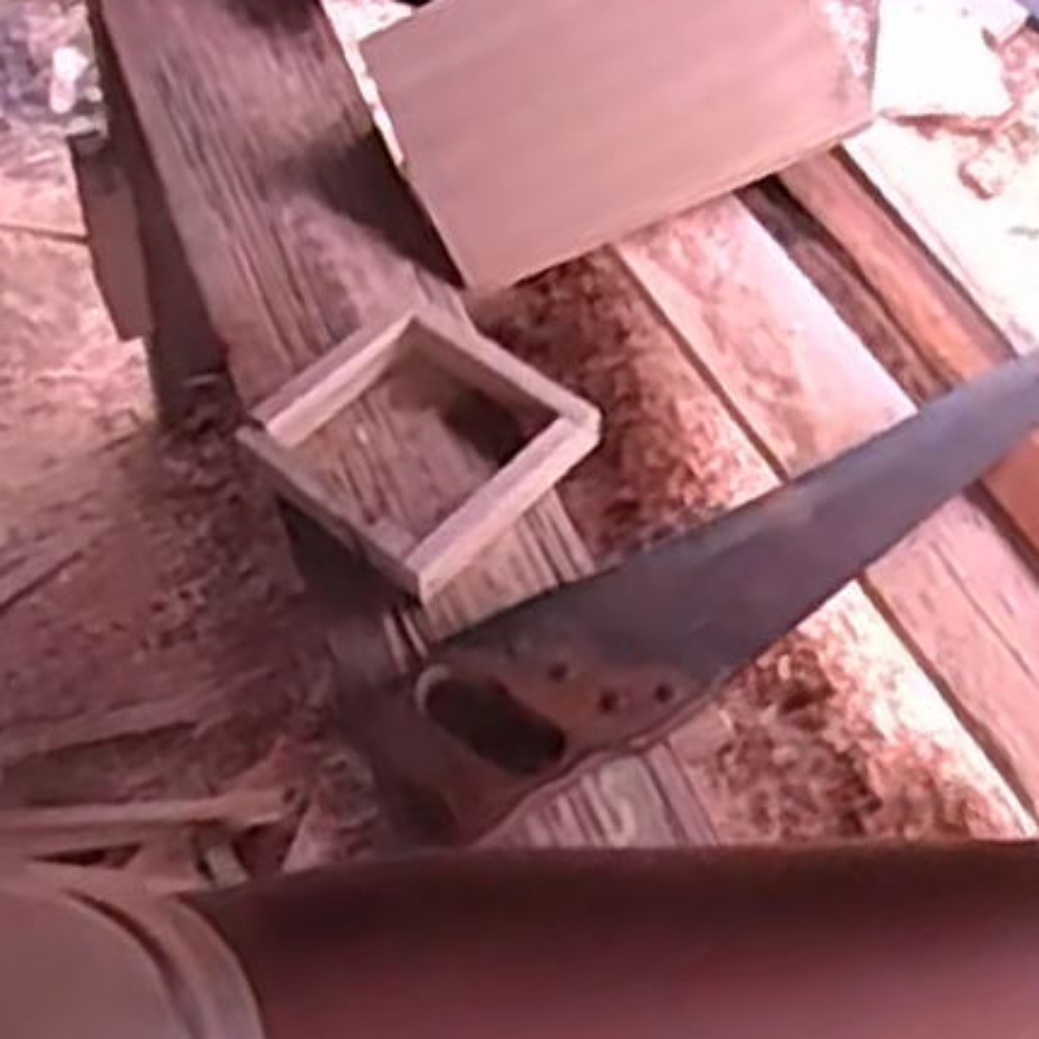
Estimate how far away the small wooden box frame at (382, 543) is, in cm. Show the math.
Endpoints: (324, 530), (507, 350)
True span: about 14.9 cm
Apparent span = sqrt((507 - 324)^2 + (530 - 350)^2) = 257 px
Focal length: about 1860 px
Depth = focal length * true span / apparent span = 1860 * 14.9 / 257 = 107.8 cm
